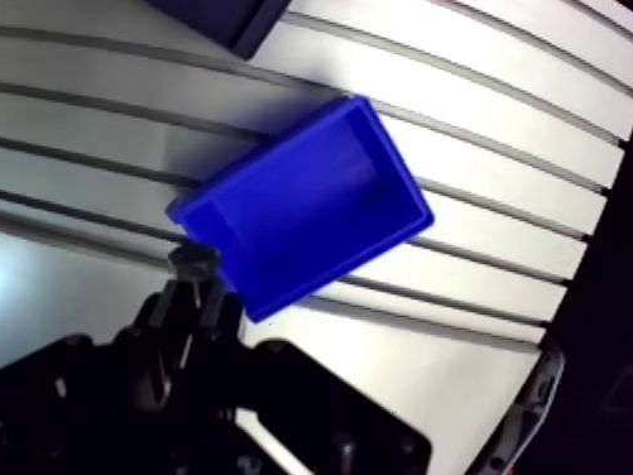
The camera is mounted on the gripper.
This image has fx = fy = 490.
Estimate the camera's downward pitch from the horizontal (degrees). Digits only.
70
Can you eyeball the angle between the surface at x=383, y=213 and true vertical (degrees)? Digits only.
4
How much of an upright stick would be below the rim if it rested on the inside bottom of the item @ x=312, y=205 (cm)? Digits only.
7.1
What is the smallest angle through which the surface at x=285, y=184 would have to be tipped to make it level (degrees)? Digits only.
2
